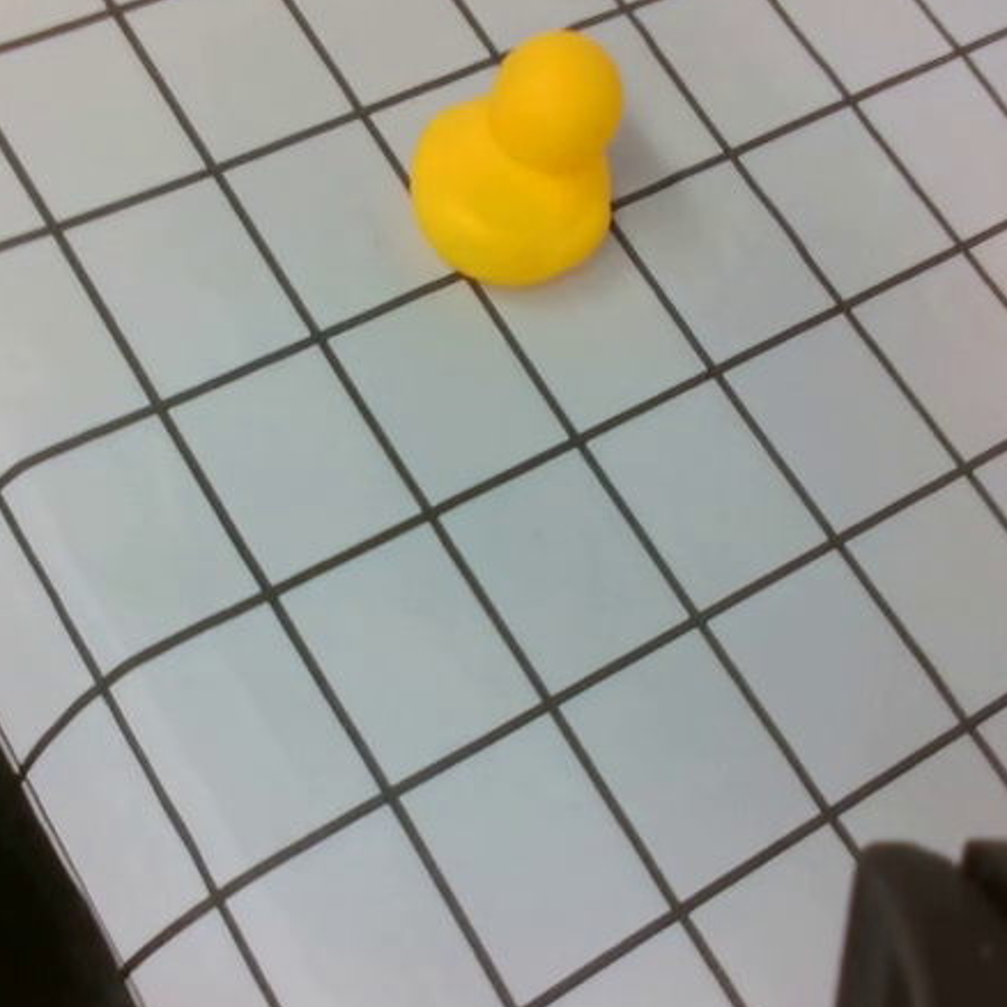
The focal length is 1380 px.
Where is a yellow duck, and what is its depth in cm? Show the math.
Location: (518, 164)
Edges: (501, 286), (525, 44)
Apparent size = √((525 - 501)² + (286 - 44)²) = 243 px
Actual size ≈ 5.1 cm
Depth = focal length × actual size / apparent size = 1380 × 5.1 / 243 = 29.0 cm
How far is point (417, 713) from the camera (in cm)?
27.7
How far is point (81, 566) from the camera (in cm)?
28.4
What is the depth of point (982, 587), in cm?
30.3
